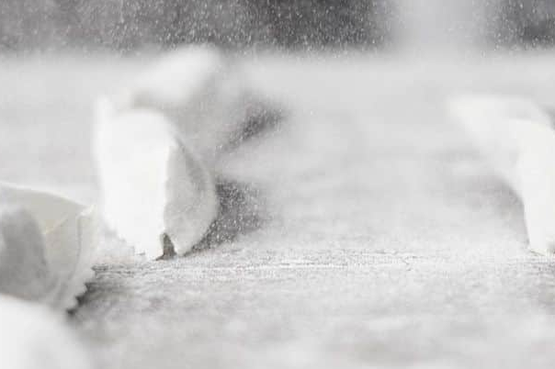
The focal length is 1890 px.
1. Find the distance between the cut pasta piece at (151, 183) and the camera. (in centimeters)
Approximately 44.9 centimeters
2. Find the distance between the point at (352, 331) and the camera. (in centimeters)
Approximately 39.3 centimeters
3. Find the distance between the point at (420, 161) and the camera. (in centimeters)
Approximately 52.7 centimeters
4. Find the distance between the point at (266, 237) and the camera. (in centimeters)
Approximately 46.6 centimeters
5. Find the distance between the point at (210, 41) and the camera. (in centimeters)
Approximately 55.4 centimeters
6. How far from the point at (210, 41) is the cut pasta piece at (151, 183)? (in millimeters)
Approximately 110 millimeters
